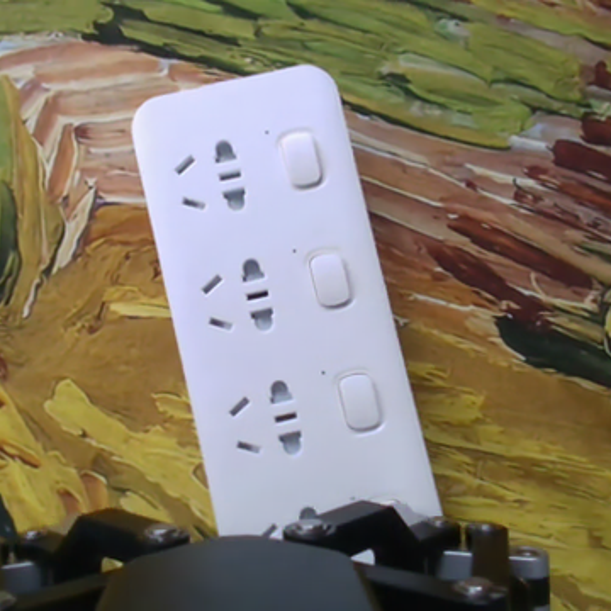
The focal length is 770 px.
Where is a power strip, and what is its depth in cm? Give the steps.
Location: (279, 306)
Endpoints: (176, 333), (386, 287)
Size in the image = √((386 − 176)² + (333 − 287)²) = 215 px
True size ≈ 7.1 cm
Distance = focal length × true size / size in the image = 770 × 7.1 / 215 = 25.4 cm
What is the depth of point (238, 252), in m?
0.252
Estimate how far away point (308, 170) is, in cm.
25.4
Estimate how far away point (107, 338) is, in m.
0.277
